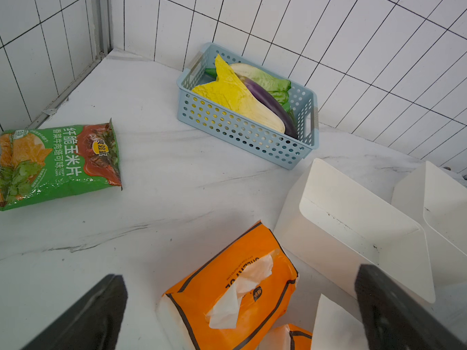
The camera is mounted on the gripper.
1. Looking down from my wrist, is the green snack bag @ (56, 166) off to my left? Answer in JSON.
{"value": true}
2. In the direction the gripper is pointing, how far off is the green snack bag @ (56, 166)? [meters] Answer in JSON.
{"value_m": 0.20}
